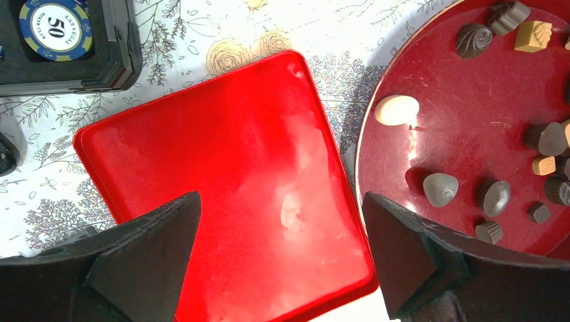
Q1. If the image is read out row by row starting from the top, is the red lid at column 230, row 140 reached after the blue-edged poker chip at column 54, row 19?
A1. Yes

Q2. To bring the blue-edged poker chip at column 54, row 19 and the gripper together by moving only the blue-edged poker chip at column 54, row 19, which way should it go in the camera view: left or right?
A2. Right

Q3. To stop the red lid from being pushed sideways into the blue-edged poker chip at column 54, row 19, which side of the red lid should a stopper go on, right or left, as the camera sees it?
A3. Left

